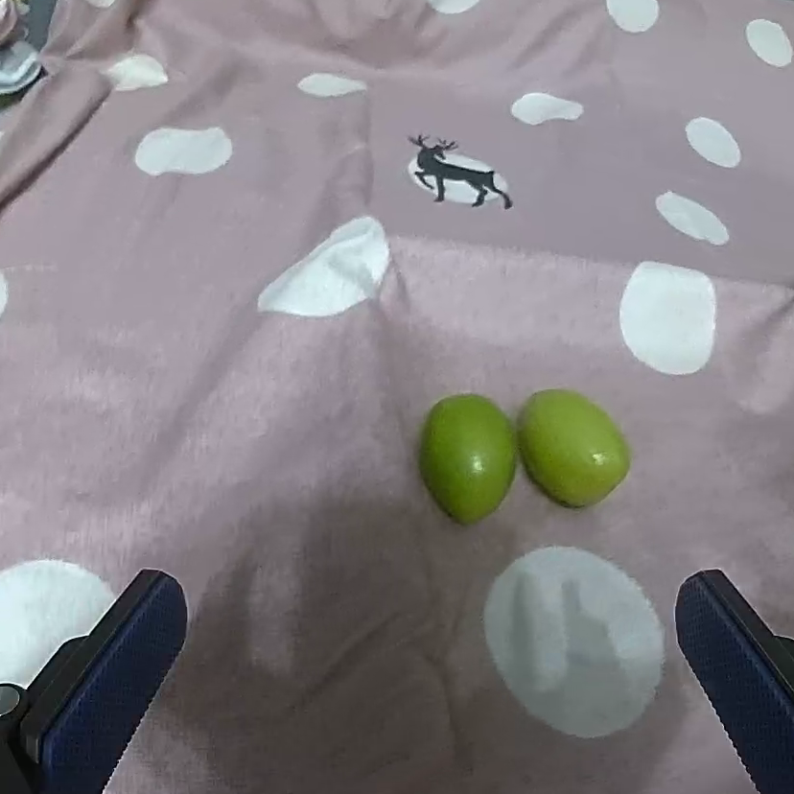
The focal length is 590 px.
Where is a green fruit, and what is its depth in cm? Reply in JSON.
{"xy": [573, 451], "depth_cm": 20.6}
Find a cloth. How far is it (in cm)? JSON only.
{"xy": [169, 321], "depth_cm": 24.3}
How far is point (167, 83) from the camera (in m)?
0.405
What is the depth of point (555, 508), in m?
0.220
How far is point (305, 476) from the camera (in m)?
0.183
